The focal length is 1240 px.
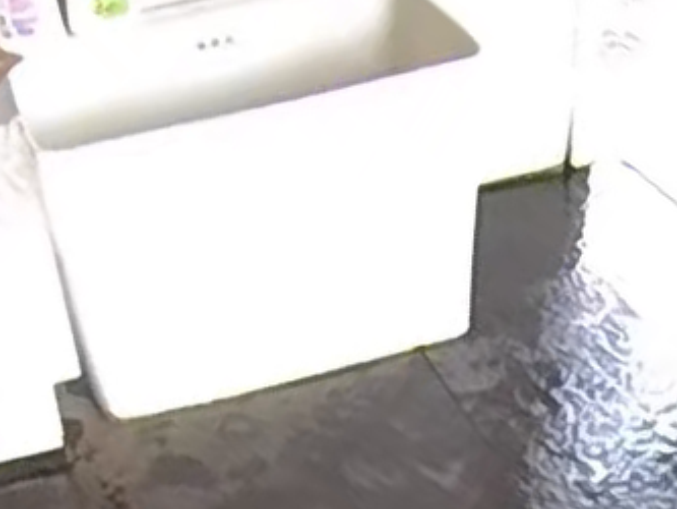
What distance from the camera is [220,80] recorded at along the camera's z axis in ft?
5.77

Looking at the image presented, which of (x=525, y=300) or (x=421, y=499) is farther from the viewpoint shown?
(x=525, y=300)

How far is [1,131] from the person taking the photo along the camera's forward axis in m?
1.12

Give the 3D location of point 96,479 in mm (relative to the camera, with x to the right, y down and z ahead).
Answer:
(-306, 285, 1548)

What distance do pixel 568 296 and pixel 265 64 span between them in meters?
0.56

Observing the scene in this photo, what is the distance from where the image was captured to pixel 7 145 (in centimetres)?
112.8

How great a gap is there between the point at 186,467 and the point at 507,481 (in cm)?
40.1

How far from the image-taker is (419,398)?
167.7cm

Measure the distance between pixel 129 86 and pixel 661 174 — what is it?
3.284 feet

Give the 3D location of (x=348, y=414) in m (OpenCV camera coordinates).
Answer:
(0.013, 0.210, 1.638)

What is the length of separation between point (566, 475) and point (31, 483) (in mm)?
669

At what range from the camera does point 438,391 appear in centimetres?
168.9

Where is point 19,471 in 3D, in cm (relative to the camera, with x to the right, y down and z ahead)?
(-41.2, 28.0, 157.1)

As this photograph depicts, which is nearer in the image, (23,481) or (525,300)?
(23,481)

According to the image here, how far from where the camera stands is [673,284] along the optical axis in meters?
1.92

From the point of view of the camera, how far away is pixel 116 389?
1.63m

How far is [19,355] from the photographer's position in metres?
1.32

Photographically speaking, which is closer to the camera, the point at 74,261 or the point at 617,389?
the point at 74,261

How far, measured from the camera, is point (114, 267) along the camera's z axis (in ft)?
5.15

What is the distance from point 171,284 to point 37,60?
0.36 meters

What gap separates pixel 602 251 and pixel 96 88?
2.705ft
